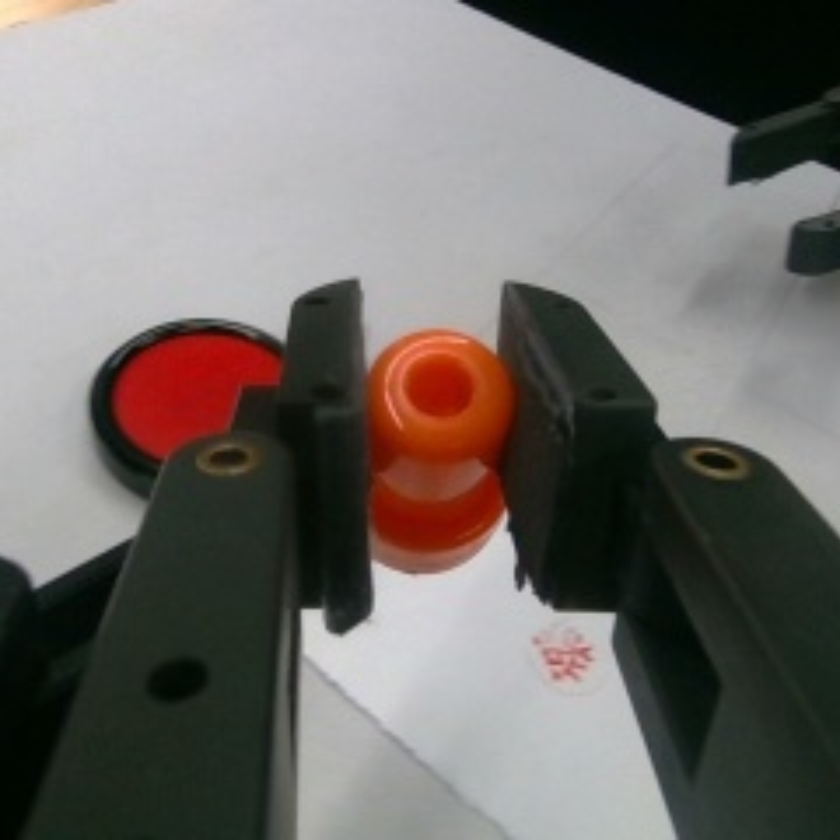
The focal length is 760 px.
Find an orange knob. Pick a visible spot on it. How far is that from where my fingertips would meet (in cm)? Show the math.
Where the fingertips would meet: at (411, 387), depth ~ 10.8 cm
Orange knob: at (442, 400), depth ~ 10.2 cm
Ahead = object depth - fingertip depth = 10.2 - 10.8 = -0.6 cm
Right of the fingertips ~ 0.4 cm
Down from the fingertips ~ 0.2 cm
Straight-line distance = sqrt(ahead**2 + right**2 + down**2) = sqrt((-0.6)**2 + 0.4**2 + 0.2**2) = 0.7 cm
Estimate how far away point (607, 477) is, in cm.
8.3
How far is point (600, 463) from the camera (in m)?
0.082
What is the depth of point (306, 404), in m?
0.080
